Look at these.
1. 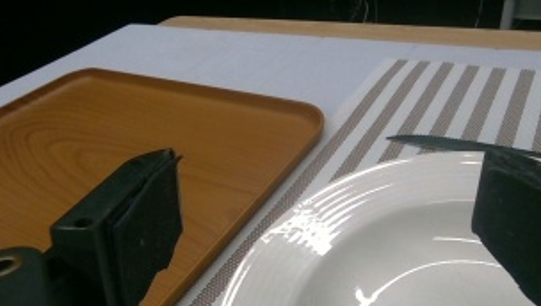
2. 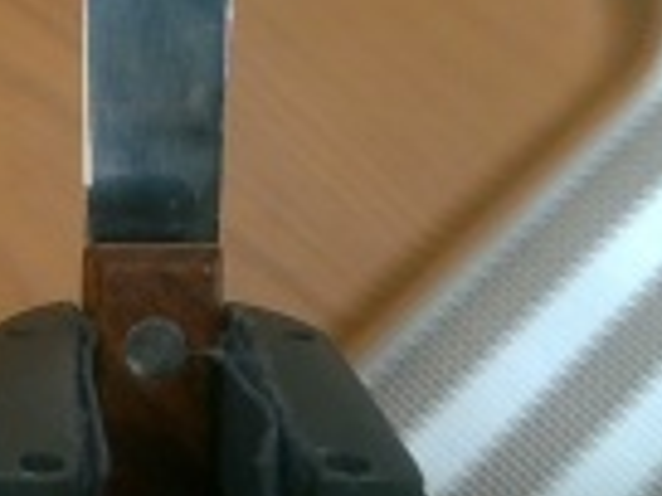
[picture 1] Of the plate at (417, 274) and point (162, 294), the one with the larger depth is point (162, 294).
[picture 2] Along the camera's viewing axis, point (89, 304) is 4 inches out.
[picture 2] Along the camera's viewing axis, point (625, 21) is 9 inches out.
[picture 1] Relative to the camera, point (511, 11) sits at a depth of 52 inches.
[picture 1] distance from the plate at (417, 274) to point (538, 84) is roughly 9 inches
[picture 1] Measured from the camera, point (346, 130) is 12 inches away.
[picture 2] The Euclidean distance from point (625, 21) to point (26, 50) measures 4 inches.
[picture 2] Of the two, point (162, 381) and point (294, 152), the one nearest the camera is point (162, 381).
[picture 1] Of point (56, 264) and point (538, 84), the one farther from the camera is point (538, 84).
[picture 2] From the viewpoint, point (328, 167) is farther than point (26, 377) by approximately 5 inches.
